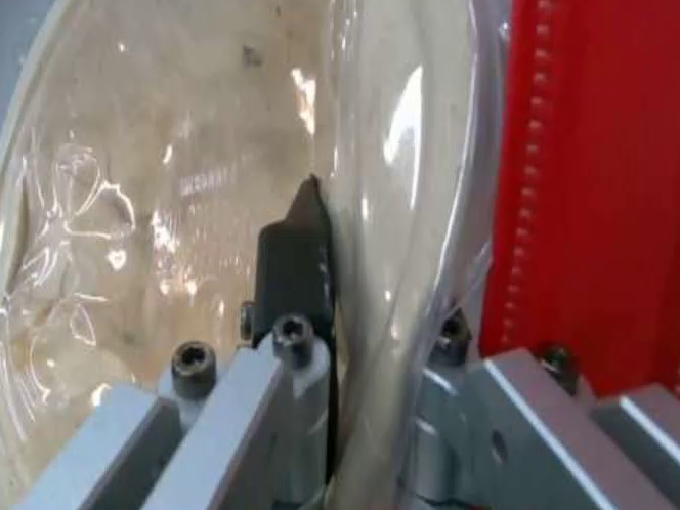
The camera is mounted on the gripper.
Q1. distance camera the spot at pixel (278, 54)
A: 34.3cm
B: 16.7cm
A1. B

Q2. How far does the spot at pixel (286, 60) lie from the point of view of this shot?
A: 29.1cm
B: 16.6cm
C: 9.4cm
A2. B

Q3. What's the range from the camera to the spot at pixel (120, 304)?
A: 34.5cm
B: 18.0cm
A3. B

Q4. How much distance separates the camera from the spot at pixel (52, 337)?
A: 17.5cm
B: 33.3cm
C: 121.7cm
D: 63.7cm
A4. A

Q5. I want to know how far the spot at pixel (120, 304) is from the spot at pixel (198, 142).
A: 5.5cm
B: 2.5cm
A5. A

